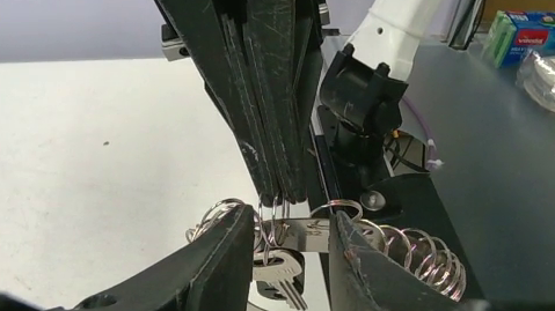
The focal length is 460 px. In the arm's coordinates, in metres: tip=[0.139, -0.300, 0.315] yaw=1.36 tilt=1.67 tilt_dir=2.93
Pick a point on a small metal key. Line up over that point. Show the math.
Small metal key: pixel (282, 267)
Going straight down, the gripper lands at: (285, 294)
Gap right in the image ≈ -0.002 m
Gap up in the image ≈ 0.005 m
Image right, in the arm's axes = (cos(yaw), sin(yaw)) = (cos(1.36), sin(1.36)) = (0.209, 0.978)
Image up, in the arm's axes = (-sin(yaw), cos(yaw)) = (-0.978, 0.209)
Move = gap right · image right + gap up · image up = -0.002 · (0.209, 0.978) + 0.005 · (-0.978, 0.209) = (-0.005, -0.001) m
Target = tip + move = (0.139, -0.300) + (-0.005, -0.001) = (0.134, -0.301) m
Distance to move = √((-0.005)² + (-0.001)²) = 0.005 m
Lined up to begin with (within 0.02 m)? 0.005 < 0.02, so yes
